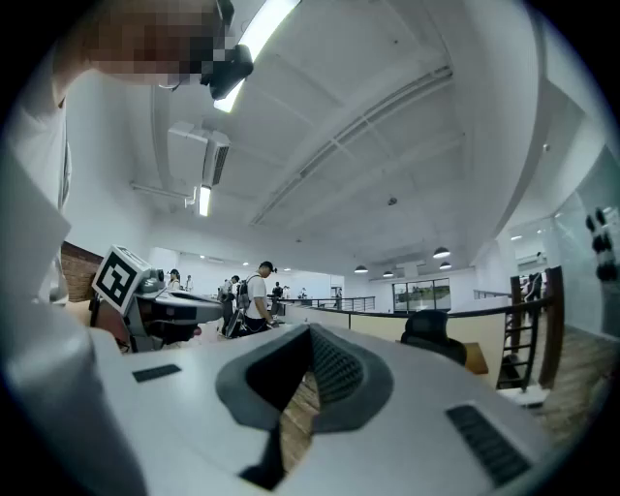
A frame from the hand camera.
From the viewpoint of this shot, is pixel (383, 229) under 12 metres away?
yes
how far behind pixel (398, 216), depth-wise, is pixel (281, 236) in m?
1.21 metres
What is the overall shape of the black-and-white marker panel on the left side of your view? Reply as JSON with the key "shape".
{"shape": "square"}
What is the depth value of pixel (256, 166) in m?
2.47 metres
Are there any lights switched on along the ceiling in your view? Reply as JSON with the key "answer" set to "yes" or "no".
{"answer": "yes"}
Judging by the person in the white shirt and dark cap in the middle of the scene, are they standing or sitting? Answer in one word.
Standing
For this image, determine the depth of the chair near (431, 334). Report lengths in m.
0.62 metres
